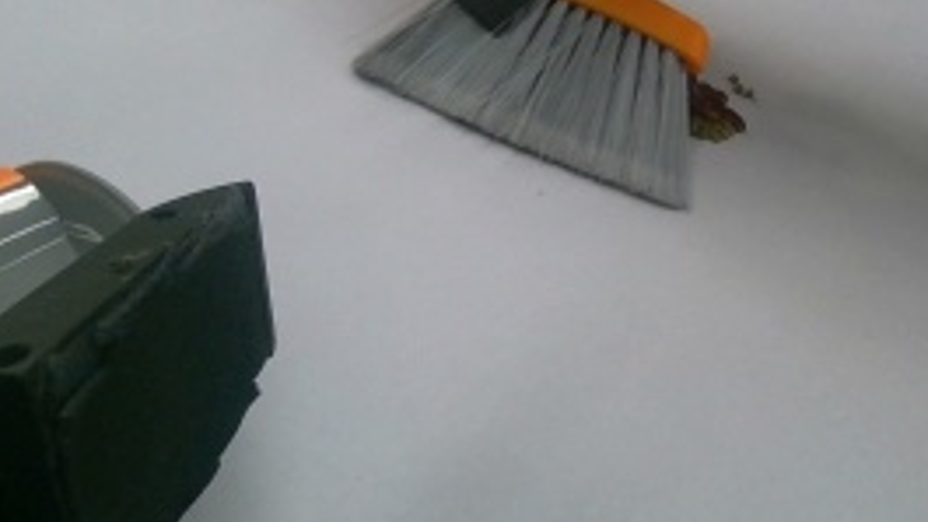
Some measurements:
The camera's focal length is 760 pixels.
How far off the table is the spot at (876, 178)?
About 0.0cm.
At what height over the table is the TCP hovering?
About 10.6cm.
